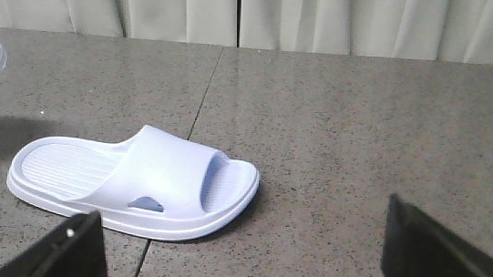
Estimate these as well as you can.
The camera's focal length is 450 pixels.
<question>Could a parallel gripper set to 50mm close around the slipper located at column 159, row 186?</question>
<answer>No.</answer>
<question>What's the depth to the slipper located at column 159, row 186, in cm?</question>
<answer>Estimated at 39.5cm.</answer>
